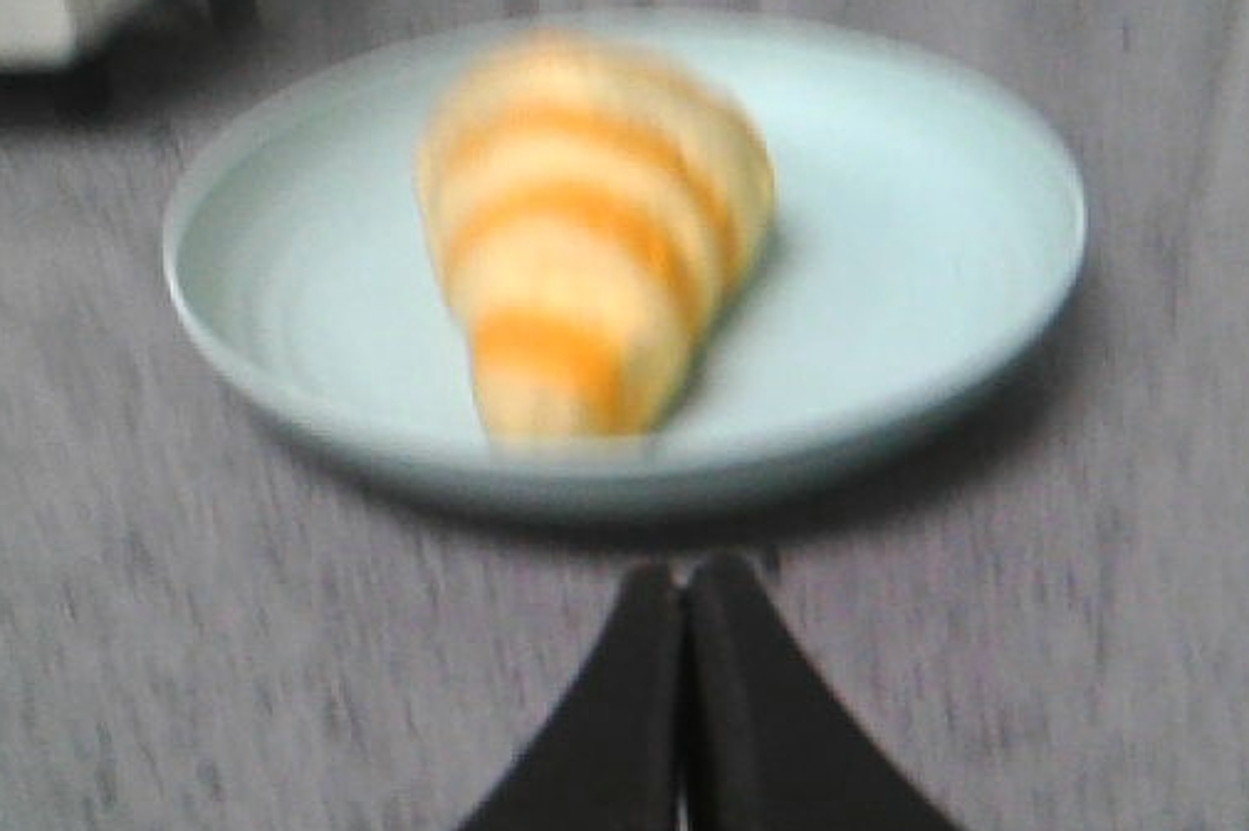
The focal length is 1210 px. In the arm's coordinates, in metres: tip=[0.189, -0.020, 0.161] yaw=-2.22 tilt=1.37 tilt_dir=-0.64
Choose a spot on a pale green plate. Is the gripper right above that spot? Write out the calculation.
Pale green plate: pixel (926, 248)
Spot straight below the gripper: below the picture
Error right in the picture ≈ 0.055 m
Error up in the picture ≈ 0.176 m
Picture right, in the arm's axes = (cos(yaw), sin(yaw)) = (cos(-2.22), sin(-2.22)) = (-0.605, -0.797)
Picture up, in the arm's axes = (-sin(yaw), cos(yaw)) = (0.797, -0.605)
Move = error right × picture right + error up × picture up = 0.055 × (-0.605, -0.797) + 0.176 × (0.797, -0.605) = (0.107, -0.150) m
Goal = tip + move = (0.189, -0.020) + (0.107, -0.150) = (0.296, -0.170) m
Distance to move = √(0.107² + (-0.150)²) = 0.184 m
Lined up (within 0.02 m)? 0.184 ≥ 0.02, so no
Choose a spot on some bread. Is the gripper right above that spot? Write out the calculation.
Bread: pixel (597, 191)
Spot straight below the gripper: below the picture
Error right in the picture ≈ -0.019 m
Error up in the picture ≈ 0.140 m
Picture right, in the arm's axes = (cos(yaw), sin(yaw)) = (cos(-2.22), sin(-2.22)) = (-0.605, -0.797)
Picture up, in the arm's axes = (-sin(yaw), cos(yaw)) = (0.797, -0.605)
Move = error right × picture right + error up × picture up = -0.019 × (-0.605, -0.797) + 0.140 × (0.797, -0.605) = (0.123, -0.070) m
Goal = tip + move = (0.189, -0.020) + (0.123, -0.070) = (0.312, -0.090) m
Distance to move = √(0.123² + (-0.070)²) = 0.142 m
Lined up (within 0.02 m)? 0.142 ≥ 0.02, so no
